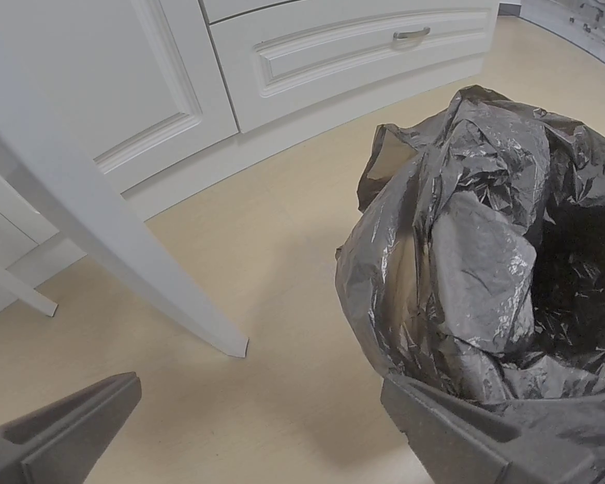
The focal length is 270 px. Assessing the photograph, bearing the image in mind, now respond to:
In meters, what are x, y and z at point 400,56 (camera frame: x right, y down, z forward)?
(0.215, -0.382, 0.485)

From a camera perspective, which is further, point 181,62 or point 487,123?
point 181,62

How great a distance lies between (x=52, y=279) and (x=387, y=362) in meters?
0.592

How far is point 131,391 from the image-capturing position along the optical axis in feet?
0.252

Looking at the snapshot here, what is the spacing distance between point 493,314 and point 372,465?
0.844 ft

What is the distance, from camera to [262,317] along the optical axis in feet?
1.105

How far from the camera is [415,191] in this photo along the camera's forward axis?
0.380ft

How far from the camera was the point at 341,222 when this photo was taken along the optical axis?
0.415m

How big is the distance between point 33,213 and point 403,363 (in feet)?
1.634

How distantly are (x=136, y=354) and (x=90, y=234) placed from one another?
0.997ft

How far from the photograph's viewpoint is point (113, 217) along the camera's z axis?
10.3cm

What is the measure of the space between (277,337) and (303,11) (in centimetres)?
46.1

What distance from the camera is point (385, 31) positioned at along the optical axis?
1.386 feet

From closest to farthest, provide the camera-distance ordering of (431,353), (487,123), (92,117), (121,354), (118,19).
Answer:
(431,353), (487,123), (118,19), (92,117), (121,354)

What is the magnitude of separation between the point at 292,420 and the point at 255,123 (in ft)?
1.432

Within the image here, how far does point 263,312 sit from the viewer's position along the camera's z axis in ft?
1.116

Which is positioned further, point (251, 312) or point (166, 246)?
point (166, 246)

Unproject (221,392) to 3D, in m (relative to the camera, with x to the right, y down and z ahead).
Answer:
(-0.092, 0.181, 0.283)

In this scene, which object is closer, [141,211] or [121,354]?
[121,354]

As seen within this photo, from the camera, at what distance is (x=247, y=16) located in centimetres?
29.3

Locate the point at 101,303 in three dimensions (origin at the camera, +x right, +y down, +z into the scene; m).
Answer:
(-0.327, 0.101, 0.357)

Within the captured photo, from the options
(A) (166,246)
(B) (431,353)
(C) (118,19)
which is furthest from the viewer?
(A) (166,246)

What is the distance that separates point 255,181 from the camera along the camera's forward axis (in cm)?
47.9
